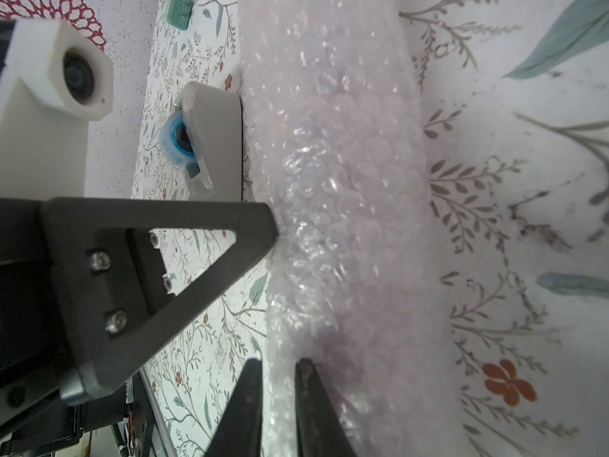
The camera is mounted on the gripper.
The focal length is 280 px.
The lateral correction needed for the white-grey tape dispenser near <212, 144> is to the left.
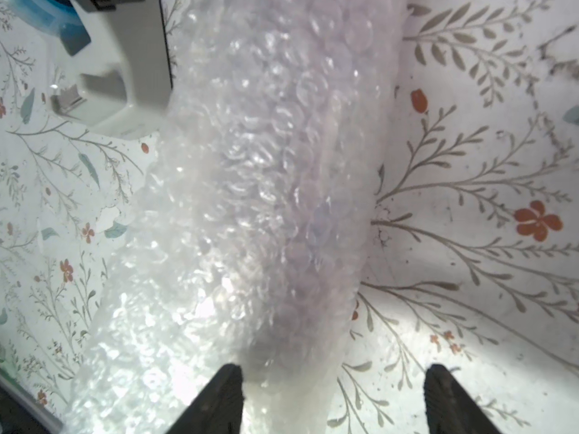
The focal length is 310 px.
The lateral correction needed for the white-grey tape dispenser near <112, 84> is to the left.
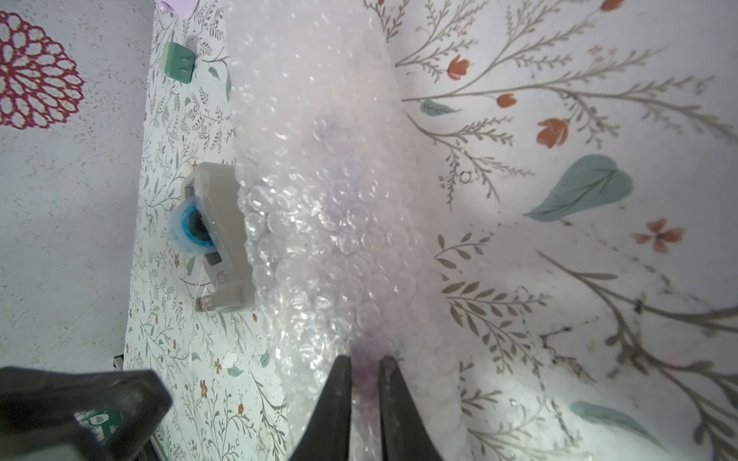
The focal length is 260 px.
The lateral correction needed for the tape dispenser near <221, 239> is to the left.
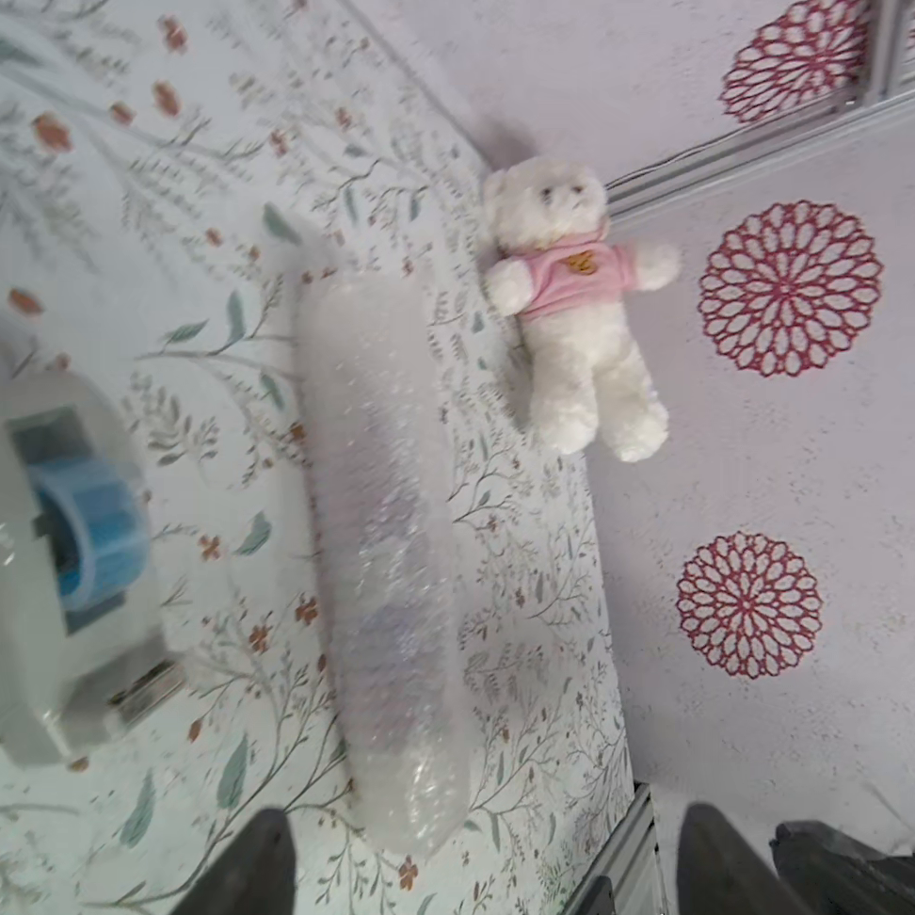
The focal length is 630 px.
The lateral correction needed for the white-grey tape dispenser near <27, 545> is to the left.
